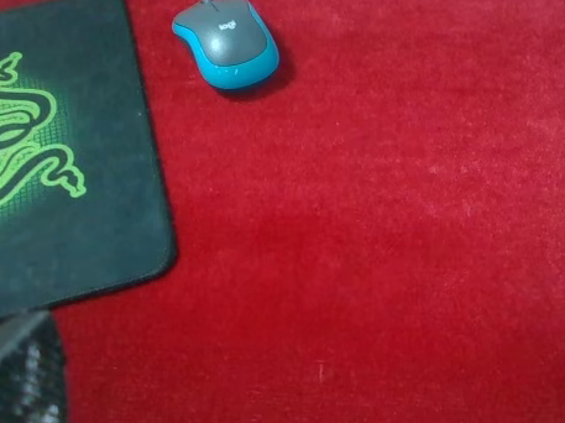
Operator: How far must the arm move sideways so the gripper is aligned with the mouse located at (225, 41) in centimetres? Roughly is fine. Format: JSON Use signs: + is right.
Robot: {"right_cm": -5}
Operator: Would the mouse located at (225, 41) remain out ahead of the end effector after it moves 60 cm forward? Format: JSON
Robot: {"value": false}
